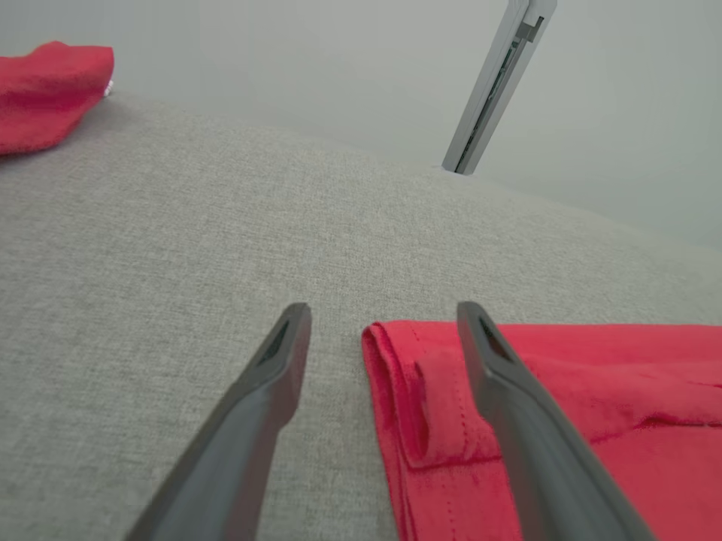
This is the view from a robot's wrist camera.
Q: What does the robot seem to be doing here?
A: It seems to be handling or folding a piece of red cloth.
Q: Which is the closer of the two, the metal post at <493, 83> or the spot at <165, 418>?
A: The spot at <165, 418>.
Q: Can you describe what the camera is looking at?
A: The view shows a flat grey surface with red cloth at the lower right and more red cloth at the upper left edge. Two dark gripper fingers reach in from the bottom, and a silvery metal post stands behind the surface against a plain pale background.
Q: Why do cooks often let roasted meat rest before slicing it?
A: Resting helps the meat hold on to its juices when it is cut.
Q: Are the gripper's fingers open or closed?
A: The fingers are open, with a gap between them.
